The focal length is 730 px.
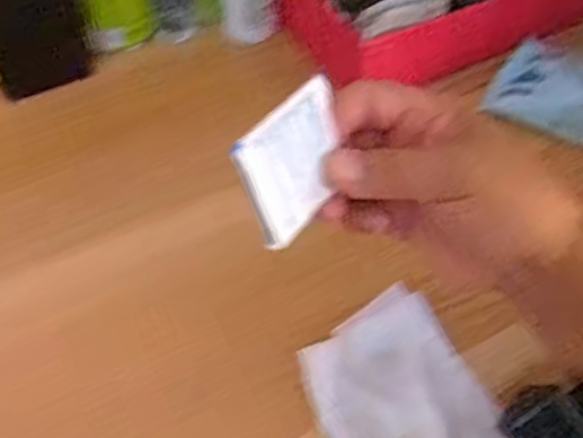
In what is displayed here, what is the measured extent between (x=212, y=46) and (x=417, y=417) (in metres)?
0.344

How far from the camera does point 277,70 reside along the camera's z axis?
0.581 meters

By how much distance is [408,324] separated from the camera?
412 millimetres

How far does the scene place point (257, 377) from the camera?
1.492ft

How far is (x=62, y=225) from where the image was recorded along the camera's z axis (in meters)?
0.597

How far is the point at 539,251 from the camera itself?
1.123 feet

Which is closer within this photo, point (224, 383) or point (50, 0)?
point (224, 383)

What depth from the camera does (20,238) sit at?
0.590m

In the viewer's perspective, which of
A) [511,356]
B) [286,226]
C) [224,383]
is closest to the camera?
[286,226]

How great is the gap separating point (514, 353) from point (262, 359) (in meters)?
0.159

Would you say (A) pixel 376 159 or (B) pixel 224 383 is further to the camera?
(B) pixel 224 383

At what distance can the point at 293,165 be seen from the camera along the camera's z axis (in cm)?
29.9

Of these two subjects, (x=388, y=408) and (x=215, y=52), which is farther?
(x=215, y=52)

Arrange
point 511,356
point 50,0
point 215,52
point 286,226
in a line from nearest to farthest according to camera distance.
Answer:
point 286,226 → point 511,356 → point 50,0 → point 215,52

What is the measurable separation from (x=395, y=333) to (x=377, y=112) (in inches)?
5.33

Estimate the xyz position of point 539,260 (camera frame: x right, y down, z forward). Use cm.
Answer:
(11.4, 1.9, 34.3)

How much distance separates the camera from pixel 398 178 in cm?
32.2

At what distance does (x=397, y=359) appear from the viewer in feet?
1.319

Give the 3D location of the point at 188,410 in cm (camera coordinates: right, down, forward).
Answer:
(-6.4, 12.0, 45.4)

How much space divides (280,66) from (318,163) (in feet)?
0.926

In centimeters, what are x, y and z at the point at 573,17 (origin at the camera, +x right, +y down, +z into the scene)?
(20.0, -14.3, 53.0)

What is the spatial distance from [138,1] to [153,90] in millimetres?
74

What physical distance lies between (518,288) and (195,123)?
32.7cm
